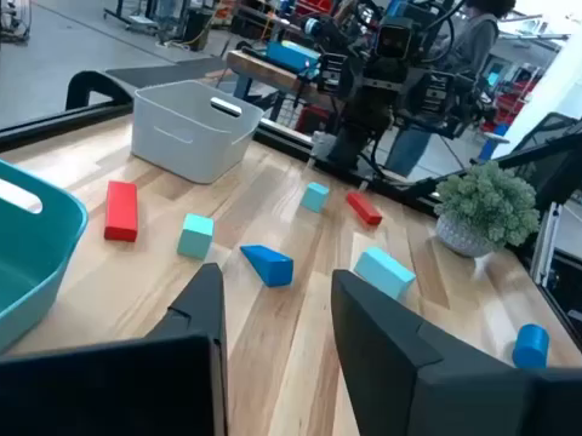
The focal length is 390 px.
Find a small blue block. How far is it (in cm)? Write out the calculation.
Location: (274, 265)
Endpoints: (246, 257), (291, 277)
Apparent span = sqrt((291 - 246)^2 + (277 - 257)^2) = 49 px
True span: about 5.3 cm
Depth = focal length * true span / apparent span = 390 * 5.3 / 49 = 42.2 cm
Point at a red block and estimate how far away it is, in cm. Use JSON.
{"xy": [369, 213], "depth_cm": 61.4}
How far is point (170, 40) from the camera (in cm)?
487.3
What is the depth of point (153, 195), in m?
0.47
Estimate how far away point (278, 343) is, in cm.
33.3
